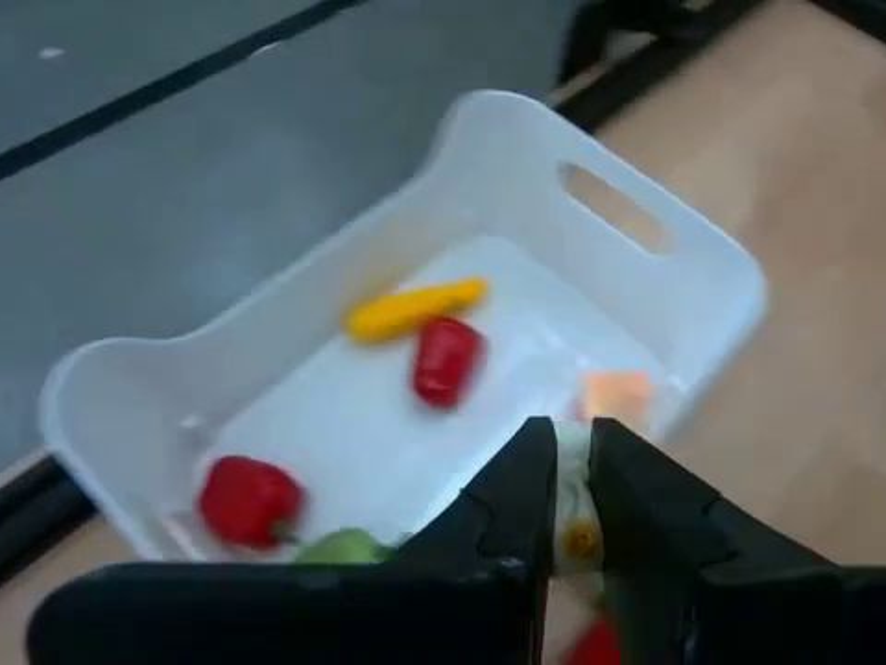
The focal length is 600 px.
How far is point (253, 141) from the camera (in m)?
1.344
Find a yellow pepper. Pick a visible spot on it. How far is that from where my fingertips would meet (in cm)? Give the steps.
Where the fingertips would meet: at (577, 443), depth ≈ 11.0 cm
Yellow pepper: at (392, 314), depth ≈ 25.6 cm
Ahead = object depth - fingertip depth = 25.6 - 11.0 = 14.6 cm
Right of the fingertips ≈ -6.5 cm
Down from the fingertips ≈ -2.9 cm
Straight-line distance = √(ahead² + right² + down²) = √(14.6² + (-6.5)² + (-2.9)²) = 16.2 cm
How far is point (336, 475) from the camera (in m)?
0.236
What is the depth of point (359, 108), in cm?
142.2
